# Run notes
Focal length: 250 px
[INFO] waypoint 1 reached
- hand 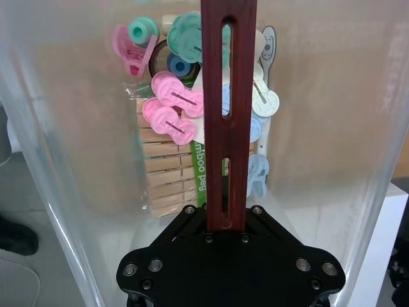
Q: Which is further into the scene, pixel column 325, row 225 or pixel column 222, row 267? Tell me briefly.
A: Looks like pixel column 325, row 225.
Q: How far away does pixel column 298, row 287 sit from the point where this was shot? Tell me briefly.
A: Close to 10.1cm.
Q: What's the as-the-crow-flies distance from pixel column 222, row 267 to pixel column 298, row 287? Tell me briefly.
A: About 3.2cm apart.
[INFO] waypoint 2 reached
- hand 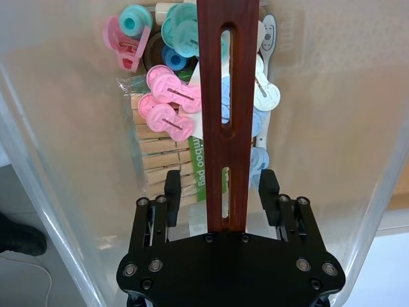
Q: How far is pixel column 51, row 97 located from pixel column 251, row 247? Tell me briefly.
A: Looks like 23.5cm.
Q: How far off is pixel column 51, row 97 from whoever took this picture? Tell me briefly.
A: 24.4cm from the camera.
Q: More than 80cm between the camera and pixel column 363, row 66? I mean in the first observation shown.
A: No
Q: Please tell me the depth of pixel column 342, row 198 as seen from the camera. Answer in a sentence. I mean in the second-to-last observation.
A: I'd say 41.0cm.
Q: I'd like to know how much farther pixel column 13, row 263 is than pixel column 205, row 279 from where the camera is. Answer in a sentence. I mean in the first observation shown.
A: Pixel column 13, row 263 is 92.6cm farther back.
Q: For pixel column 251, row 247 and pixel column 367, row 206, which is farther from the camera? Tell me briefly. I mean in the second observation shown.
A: Pixel column 367, row 206, I'd say.
